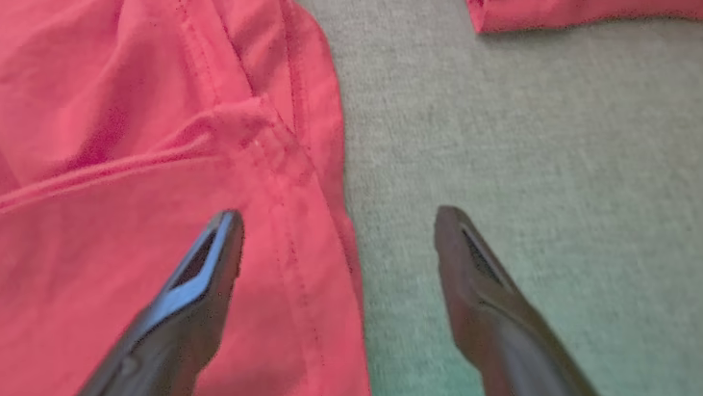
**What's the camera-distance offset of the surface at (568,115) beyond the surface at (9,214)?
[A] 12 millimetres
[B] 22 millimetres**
B

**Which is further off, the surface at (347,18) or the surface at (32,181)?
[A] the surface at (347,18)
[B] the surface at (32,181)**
A

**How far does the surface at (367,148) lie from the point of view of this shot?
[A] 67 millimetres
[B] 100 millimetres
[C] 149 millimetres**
C

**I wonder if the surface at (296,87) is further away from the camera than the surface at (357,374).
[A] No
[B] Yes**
B

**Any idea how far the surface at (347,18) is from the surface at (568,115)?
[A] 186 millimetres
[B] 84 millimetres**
B

